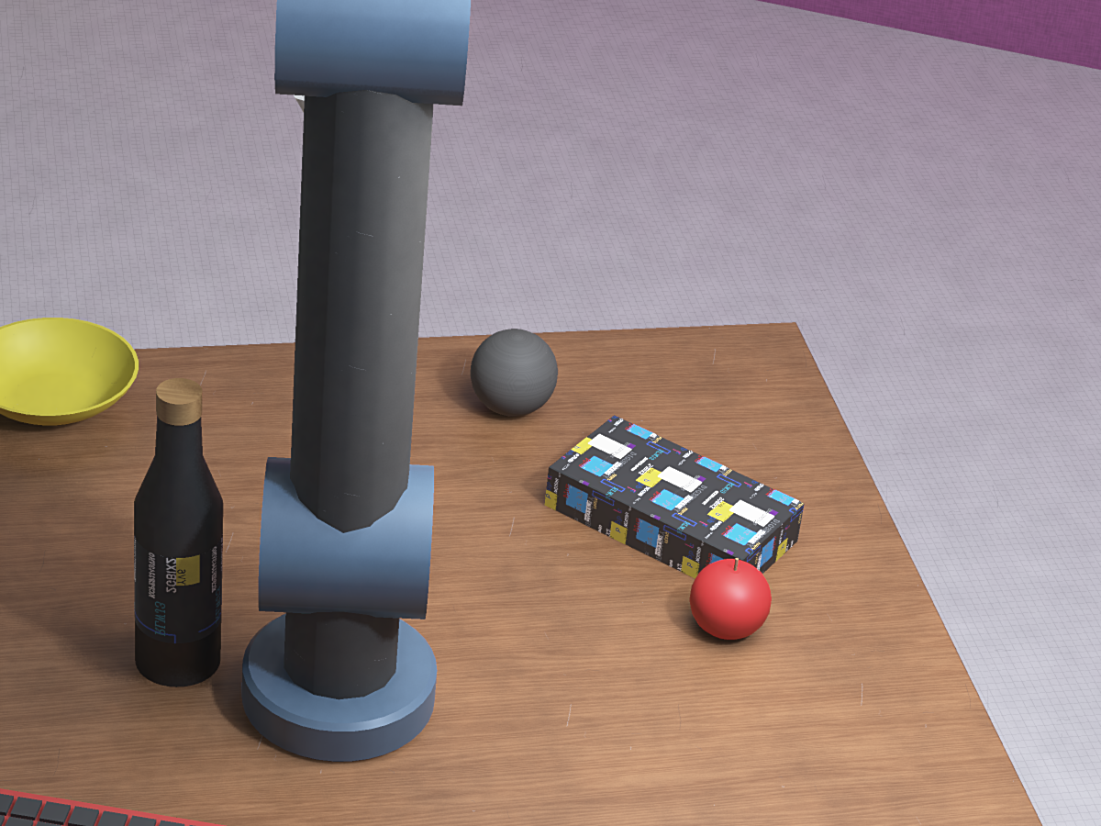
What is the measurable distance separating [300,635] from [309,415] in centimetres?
17.7

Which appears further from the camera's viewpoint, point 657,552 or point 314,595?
point 657,552

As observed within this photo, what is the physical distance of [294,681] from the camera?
5.901 feet

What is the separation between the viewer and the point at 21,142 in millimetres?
3825

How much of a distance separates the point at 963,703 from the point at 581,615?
284 mm

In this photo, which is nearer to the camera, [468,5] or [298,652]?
[468,5]

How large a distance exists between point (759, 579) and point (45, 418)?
0.57m

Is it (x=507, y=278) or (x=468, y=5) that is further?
(x=507, y=278)

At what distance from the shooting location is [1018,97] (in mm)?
4206

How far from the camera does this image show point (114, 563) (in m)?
1.94

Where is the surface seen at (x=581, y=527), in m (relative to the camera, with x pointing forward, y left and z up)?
(2.027, -0.024, -0.088)

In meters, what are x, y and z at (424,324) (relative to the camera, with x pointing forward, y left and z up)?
(3.527, 0.169, 0.118)

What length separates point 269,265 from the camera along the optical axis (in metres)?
3.61

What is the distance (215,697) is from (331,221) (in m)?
0.41

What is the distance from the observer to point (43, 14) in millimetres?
4155

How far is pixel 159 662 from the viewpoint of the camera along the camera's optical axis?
1.83 metres

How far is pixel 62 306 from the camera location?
3.49 metres

